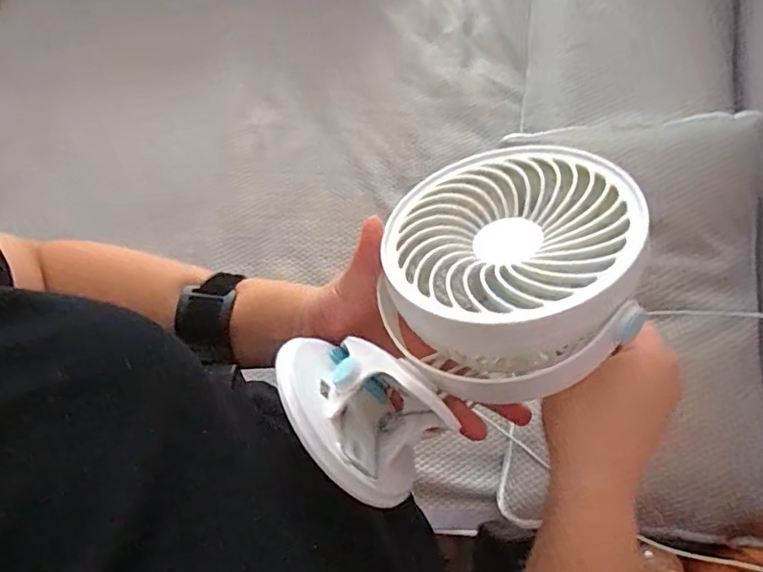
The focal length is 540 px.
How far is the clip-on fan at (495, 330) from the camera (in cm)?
30.1
